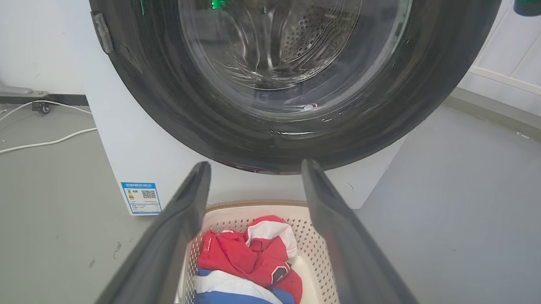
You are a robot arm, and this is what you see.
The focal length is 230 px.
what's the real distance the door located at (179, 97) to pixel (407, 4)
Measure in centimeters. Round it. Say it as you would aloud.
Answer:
thirty-six centimetres
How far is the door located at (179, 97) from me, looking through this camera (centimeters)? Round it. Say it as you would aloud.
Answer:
thirty-five centimetres
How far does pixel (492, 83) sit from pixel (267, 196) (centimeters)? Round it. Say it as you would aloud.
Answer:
one hundred eighty-four centimetres
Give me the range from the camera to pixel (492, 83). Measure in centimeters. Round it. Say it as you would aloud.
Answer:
one hundred forty-eight centimetres
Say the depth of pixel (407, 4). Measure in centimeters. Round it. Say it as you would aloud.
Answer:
thirty-two centimetres
